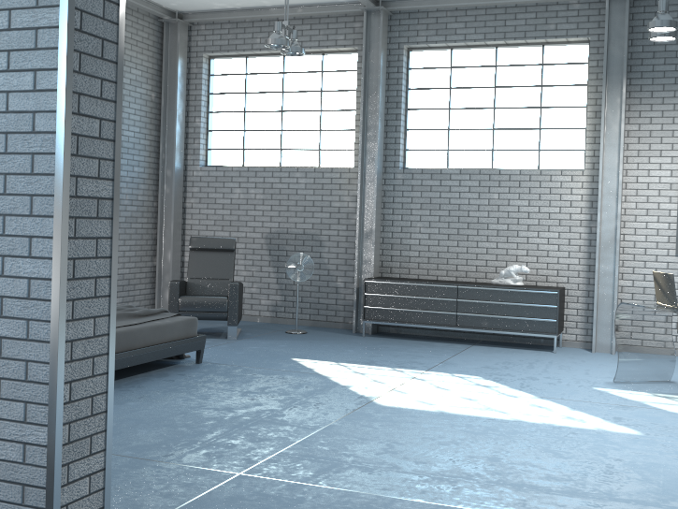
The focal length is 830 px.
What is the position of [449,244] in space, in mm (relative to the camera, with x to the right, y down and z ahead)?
(1316, -117, 9834)

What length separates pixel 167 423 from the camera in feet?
17.6

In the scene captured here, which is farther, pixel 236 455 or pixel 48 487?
pixel 236 455

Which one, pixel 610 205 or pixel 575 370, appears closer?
pixel 575 370

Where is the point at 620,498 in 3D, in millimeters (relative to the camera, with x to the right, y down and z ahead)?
(1397, 1208, 4082)

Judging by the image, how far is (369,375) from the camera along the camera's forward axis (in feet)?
23.7

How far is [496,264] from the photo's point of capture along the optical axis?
9623 millimetres

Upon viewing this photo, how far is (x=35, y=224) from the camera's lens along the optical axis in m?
2.91

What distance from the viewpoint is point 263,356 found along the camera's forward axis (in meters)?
8.06

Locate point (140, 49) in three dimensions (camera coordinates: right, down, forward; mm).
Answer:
(-2519, -2614, 10624)

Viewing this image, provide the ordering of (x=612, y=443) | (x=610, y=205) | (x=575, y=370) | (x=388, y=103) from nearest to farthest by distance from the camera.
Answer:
(x=612, y=443)
(x=575, y=370)
(x=610, y=205)
(x=388, y=103)

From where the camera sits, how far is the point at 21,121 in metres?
2.92

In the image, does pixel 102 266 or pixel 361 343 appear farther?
pixel 361 343

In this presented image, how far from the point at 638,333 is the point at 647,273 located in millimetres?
1927

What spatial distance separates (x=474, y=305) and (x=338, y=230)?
6.91ft

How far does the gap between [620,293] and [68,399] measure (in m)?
7.38

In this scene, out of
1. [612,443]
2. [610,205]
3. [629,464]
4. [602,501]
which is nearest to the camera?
[602,501]

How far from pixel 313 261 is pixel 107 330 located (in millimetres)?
7404

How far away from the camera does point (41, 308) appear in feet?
9.53

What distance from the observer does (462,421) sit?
5.62 meters

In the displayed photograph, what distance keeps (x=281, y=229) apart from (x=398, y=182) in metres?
1.69

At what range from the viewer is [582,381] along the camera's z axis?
7.24 m

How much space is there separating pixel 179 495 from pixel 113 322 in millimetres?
1221
